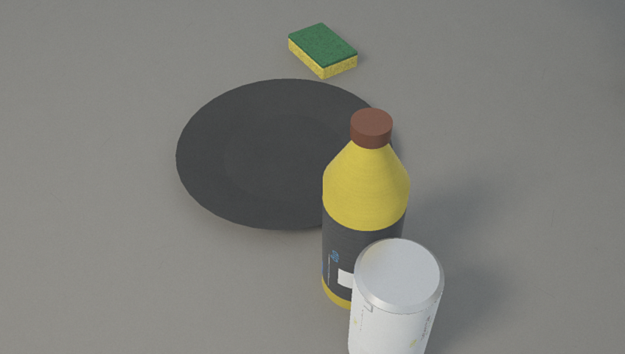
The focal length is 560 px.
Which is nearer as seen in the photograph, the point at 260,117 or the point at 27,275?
the point at 27,275

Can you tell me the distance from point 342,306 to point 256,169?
0.650 feet

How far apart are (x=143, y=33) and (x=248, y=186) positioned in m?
0.36

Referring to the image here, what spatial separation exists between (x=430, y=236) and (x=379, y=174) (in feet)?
0.64

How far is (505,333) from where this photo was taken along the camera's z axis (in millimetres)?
509

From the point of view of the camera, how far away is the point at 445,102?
2.394 ft

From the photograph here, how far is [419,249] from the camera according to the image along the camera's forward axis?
0.42m

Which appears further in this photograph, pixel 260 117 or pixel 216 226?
pixel 260 117

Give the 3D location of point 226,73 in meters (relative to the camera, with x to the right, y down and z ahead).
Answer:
(-0.118, -0.143, 0.776)

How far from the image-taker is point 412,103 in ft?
2.39

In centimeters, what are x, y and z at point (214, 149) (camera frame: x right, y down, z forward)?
(-11.6, -3.2, 66.3)

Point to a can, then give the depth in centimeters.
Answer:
[394, 298], 39.5 centimeters

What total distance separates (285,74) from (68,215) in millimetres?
334

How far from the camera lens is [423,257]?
0.42 m

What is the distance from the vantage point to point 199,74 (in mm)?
774

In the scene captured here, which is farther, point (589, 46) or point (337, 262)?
point (589, 46)

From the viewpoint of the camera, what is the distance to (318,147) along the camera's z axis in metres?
0.67

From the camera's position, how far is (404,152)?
668mm

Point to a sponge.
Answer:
[322,50]
